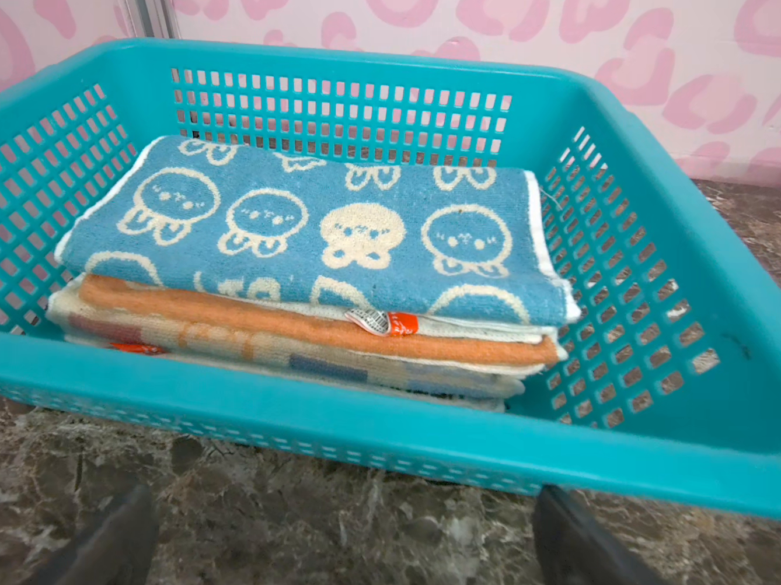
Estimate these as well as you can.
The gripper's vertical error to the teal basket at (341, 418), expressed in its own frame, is 1.7 cm up.
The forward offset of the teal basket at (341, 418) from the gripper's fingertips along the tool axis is 1.0 cm.
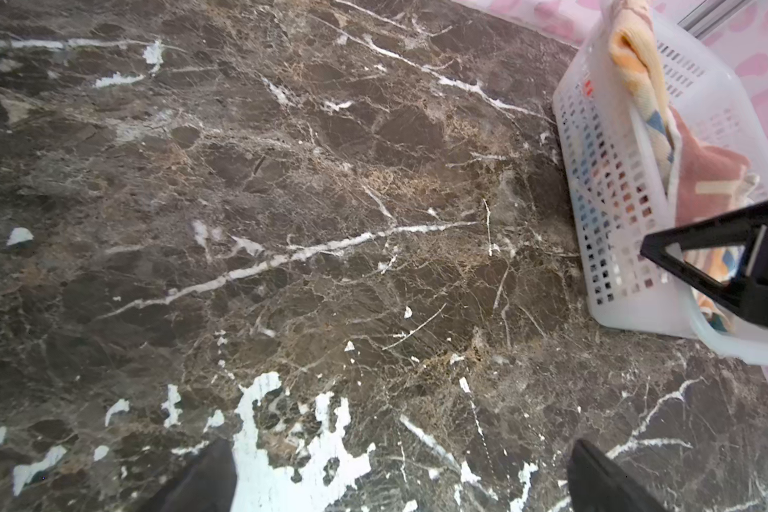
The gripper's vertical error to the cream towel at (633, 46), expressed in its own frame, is 11.0 cm up.
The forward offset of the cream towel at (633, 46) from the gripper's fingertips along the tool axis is 26.7 cm.
